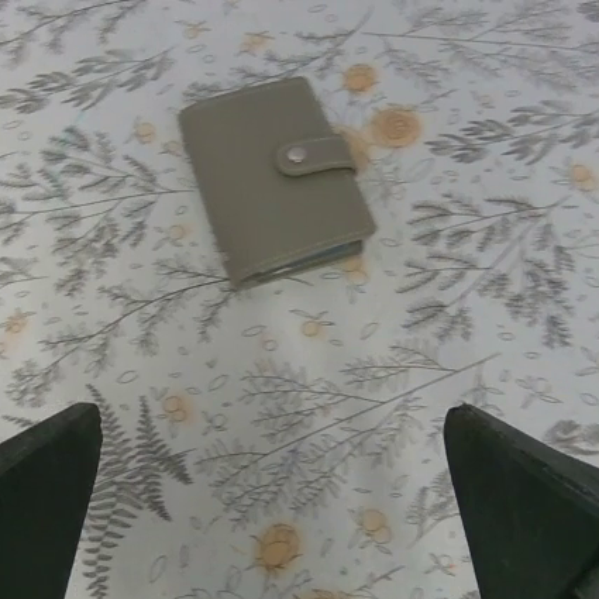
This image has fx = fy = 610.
| the card holder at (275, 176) from gripper fingertips (cm) | 19.7 |
